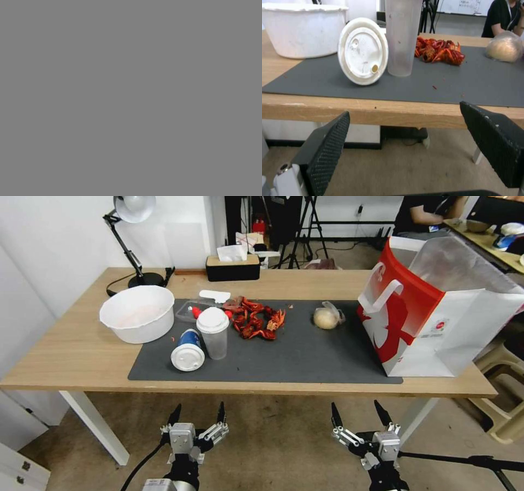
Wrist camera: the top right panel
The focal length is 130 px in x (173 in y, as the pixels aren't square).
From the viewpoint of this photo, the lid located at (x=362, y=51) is 227 mm away.
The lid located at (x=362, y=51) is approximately 87 mm in width.
